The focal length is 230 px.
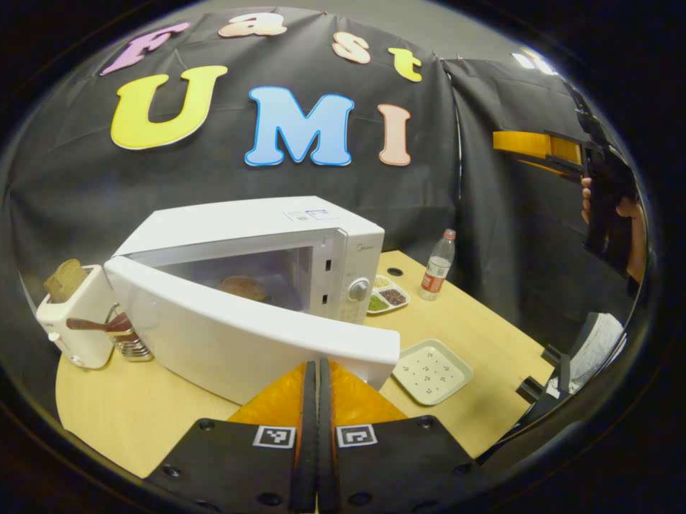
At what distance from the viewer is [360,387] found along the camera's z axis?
0.099 m

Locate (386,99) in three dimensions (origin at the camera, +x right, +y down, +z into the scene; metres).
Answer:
(0.200, -0.720, 0.704)

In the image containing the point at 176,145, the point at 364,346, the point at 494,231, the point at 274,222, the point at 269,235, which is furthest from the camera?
the point at 494,231

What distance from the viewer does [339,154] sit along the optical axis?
28.14 inches

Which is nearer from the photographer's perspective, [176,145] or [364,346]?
[364,346]

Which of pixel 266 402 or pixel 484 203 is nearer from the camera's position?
pixel 266 402

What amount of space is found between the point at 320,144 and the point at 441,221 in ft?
2.423

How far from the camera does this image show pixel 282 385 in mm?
99

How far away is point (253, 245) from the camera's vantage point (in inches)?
12.16

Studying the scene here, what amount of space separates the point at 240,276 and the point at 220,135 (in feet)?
1.510

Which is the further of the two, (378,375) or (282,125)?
(282,125)

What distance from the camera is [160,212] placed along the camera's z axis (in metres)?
0.398

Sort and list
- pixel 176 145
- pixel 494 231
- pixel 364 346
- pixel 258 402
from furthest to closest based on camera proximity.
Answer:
1. pixel 494 231
2. pixel 176 145
3. pixel 364 346
4. pixel 258 402

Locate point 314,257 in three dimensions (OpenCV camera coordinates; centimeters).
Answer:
(-4.8, 0.1, 37.7)

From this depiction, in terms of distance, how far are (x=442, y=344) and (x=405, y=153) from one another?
2.699 feet

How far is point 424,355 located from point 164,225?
24.02 inches

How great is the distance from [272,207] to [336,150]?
0.402m

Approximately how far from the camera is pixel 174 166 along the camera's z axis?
453 millimetres

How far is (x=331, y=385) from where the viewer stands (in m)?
0.101

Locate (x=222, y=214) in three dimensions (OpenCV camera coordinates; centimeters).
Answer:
(-23.2, -9.6, 39.3)

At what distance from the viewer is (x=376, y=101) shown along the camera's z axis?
69.1 centimetres

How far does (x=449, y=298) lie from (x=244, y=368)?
674mm

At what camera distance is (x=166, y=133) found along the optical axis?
1.253 ft
